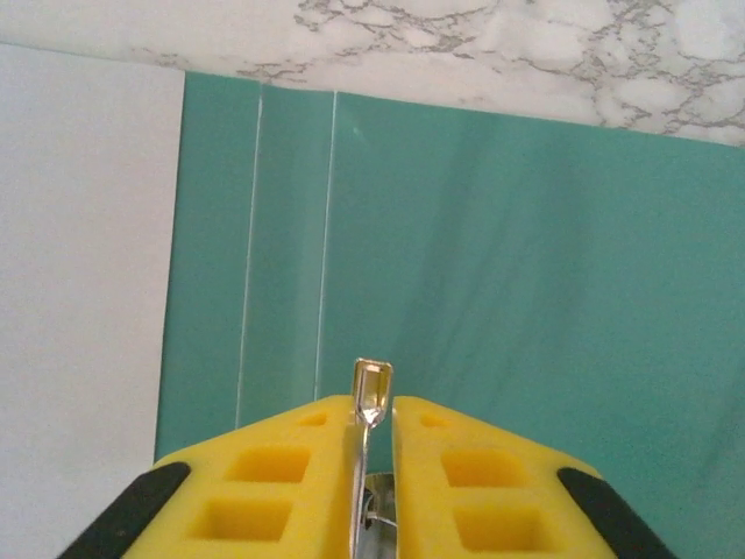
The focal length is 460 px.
Q: Distance, please: fingertips to the upright metal clip lever at (373, 384).
A: 0.8 cm
Q: how far do my fingers have to go to hit the spine creases at (285, 233), each way
A: left: 2.5 cm, then up: 2.2 cm, then forward: 4.6 cm
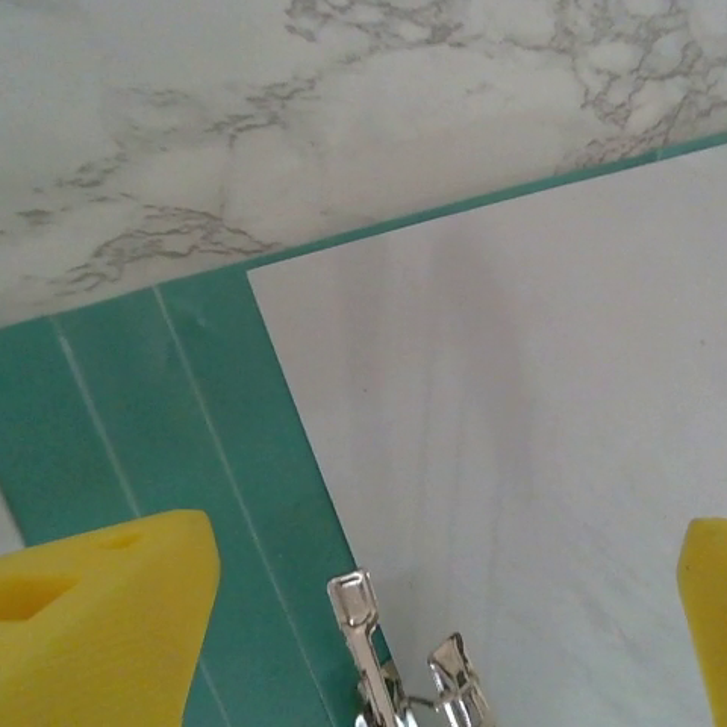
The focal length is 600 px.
Q: Distance, please: fingertips to the clip at (362, 636).
A: 5.2 cm
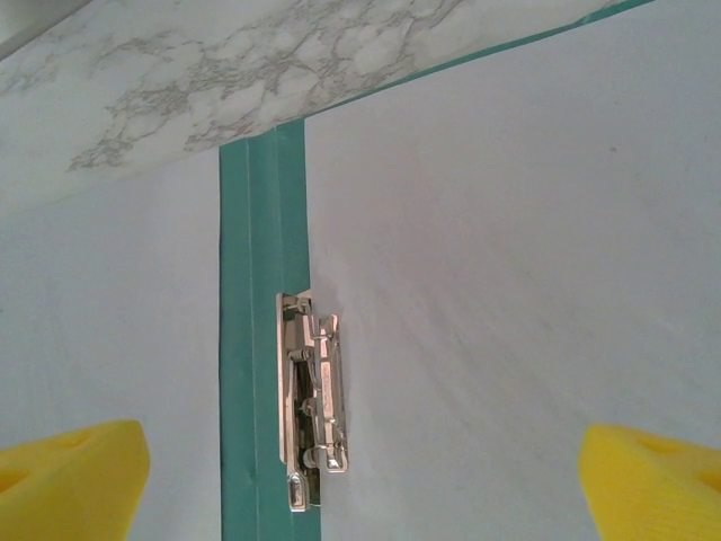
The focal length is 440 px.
Q: Distance, please: fingertips to the metal clip at (310, 395).
A: 12.2 cm
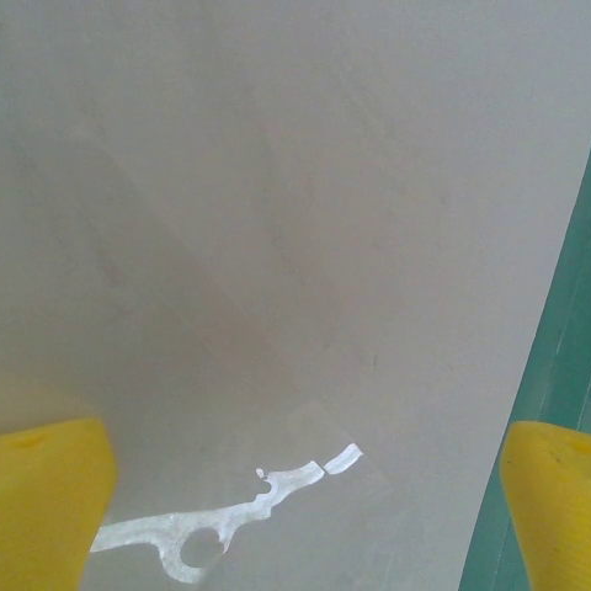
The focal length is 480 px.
Q: Distance, please: fingertips to the teal spine strip at (578, 272).
A: 11.6 cm
